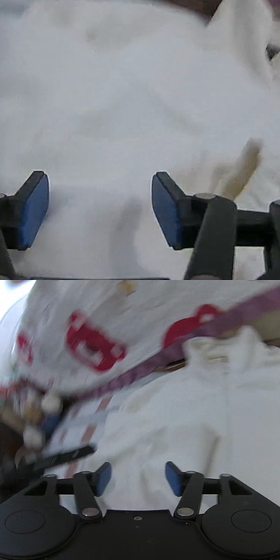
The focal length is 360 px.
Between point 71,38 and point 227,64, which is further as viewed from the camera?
point 227,64

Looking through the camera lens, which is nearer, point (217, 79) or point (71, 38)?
point (71, 38)

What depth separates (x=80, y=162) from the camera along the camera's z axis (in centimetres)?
21.6

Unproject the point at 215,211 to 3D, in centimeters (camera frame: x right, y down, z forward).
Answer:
(2.1, 2.0, 9.7)

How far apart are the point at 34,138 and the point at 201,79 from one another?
0.169 meters

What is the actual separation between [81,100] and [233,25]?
210 millimetres

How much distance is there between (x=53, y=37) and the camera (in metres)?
0.260

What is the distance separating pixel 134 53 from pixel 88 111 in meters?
0.084

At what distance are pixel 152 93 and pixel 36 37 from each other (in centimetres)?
9.9

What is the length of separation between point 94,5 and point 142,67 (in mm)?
67

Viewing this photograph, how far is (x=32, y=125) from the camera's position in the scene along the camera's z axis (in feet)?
0.717

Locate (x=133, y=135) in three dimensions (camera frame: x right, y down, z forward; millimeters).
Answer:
(-4, -3, 248)

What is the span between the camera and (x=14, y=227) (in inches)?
3.90

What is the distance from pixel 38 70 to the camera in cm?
24.1

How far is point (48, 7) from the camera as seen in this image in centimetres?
26.9

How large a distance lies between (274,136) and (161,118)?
12.4 centimetres

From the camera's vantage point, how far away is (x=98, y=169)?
0.216 meters

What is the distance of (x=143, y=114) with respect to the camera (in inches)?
10.39

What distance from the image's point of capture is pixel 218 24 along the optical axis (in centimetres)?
37.0

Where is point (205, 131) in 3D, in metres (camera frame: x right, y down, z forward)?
(0.052, -0.006, 0.285)
